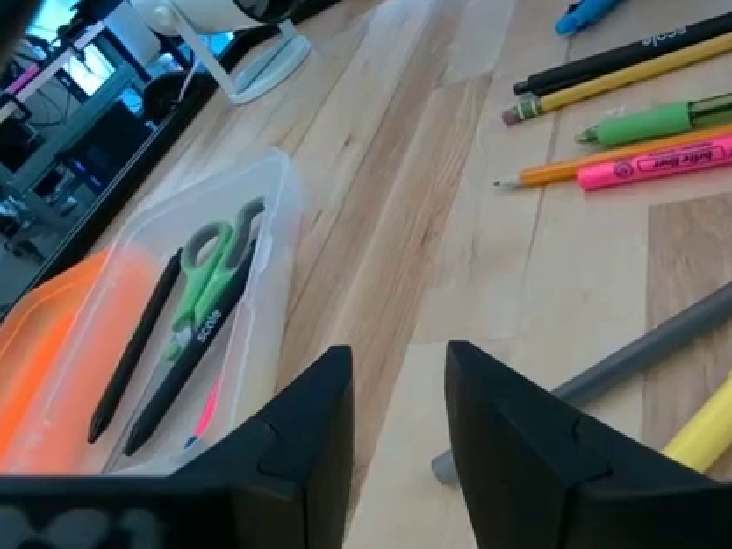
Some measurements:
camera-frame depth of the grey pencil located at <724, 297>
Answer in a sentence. The depth is 167 millimeters.
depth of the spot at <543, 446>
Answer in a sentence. The depth is 68 millimeters.
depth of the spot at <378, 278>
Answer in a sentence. The depth is 270 millimeters.
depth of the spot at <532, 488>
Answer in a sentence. The depth is 69 millimeters.
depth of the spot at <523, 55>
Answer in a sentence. The depth is 339 millimeters.
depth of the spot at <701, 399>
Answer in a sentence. The depth is 157 millimeters.
